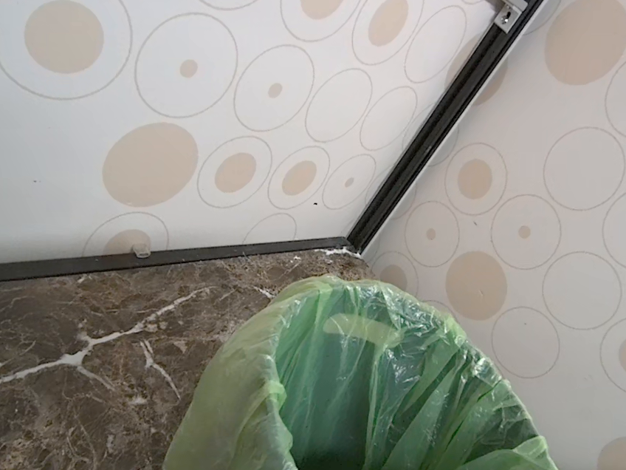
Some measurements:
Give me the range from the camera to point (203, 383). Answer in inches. 10.2 in or so.
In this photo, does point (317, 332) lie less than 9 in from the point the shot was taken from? no
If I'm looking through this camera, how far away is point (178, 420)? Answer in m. Somewhere near 0.461 m.
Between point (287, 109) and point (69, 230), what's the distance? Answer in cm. About 27.6 cm.
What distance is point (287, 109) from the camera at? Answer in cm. The camera is 62.1 cm from point (287, 109).
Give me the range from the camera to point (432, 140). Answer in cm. Roughly 80.8 cm from the viewpoint.
